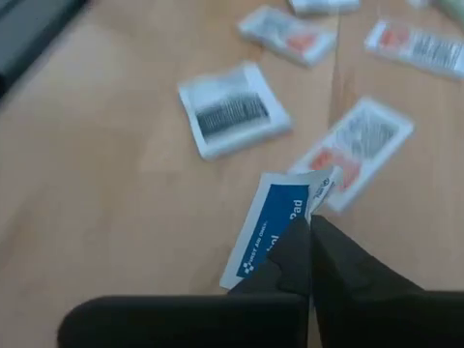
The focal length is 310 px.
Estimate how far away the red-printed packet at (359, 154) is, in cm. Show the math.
True size ≈ 3.1 cm
Edges: (330, 129), (377, 170)
Size in pixels = √((377 - 330)² + (170 - 129)²) = 62 px
Depth = focal length × true size / size in pixels = 310 × 3.1 / 62 = 15.5 cm
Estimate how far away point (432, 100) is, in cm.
16.7
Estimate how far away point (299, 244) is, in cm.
8.1
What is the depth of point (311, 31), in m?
0.204
